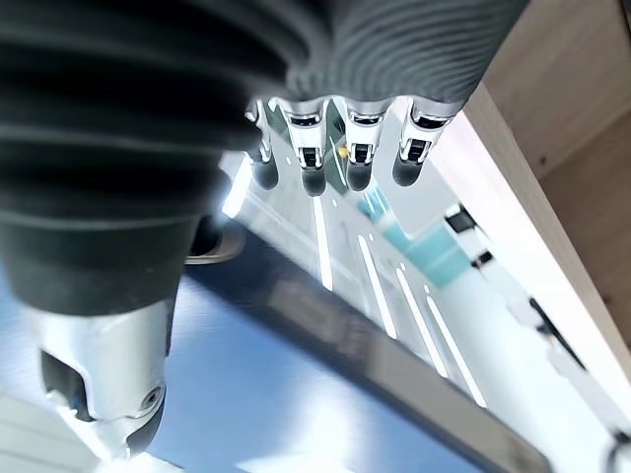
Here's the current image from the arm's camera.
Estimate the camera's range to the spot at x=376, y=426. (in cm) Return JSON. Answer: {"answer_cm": 26.2}
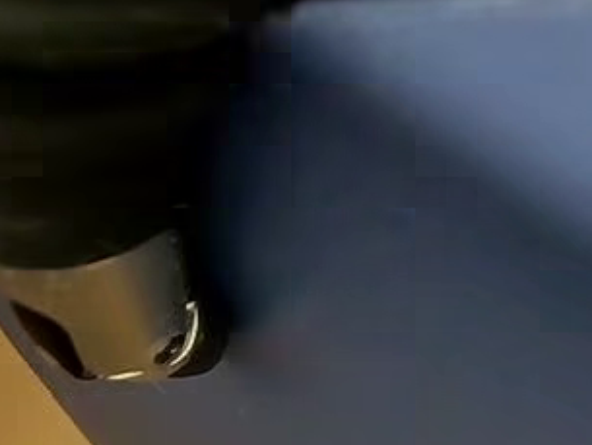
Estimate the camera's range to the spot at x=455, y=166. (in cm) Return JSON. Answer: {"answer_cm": 6.3}
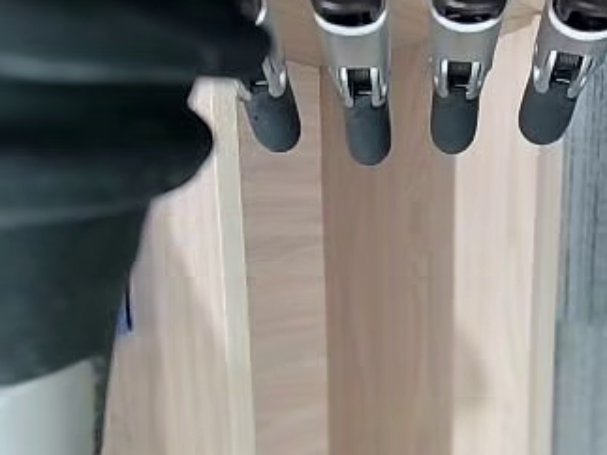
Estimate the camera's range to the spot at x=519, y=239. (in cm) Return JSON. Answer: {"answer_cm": 64.5}
